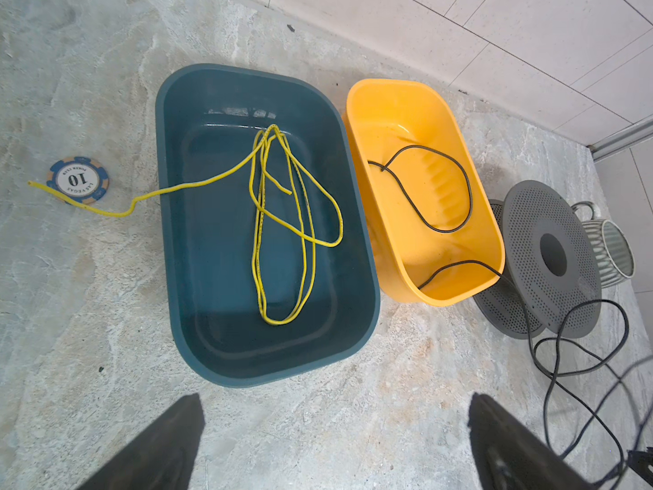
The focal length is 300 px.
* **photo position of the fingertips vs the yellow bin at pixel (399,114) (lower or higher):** Lower.
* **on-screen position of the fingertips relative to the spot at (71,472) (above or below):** Above.
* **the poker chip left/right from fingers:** Left: 0.207 meters.
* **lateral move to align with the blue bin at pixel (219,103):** Left: 0.107 meters.
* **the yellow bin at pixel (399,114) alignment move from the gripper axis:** Right: 0.094 meters, then up: 0.041 meters.
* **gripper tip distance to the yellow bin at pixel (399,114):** 0.394 meters.
